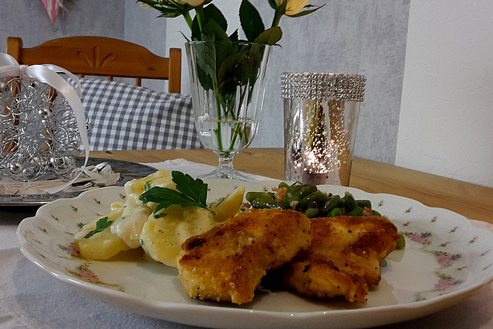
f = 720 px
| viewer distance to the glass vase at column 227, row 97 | 75 cm. |
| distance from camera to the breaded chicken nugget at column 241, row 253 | 46 cm. |
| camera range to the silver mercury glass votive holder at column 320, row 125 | 76 cm. |
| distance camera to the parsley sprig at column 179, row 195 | 52 cm. |
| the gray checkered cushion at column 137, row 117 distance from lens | 147 cm. |
